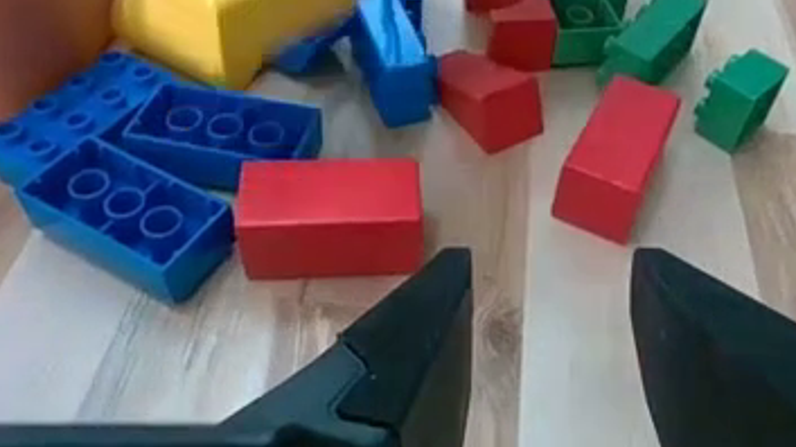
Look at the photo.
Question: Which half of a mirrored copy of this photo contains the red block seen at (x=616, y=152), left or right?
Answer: left

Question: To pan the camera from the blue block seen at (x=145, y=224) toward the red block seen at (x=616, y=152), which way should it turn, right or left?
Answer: right

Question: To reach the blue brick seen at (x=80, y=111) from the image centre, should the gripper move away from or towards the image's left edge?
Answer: towards

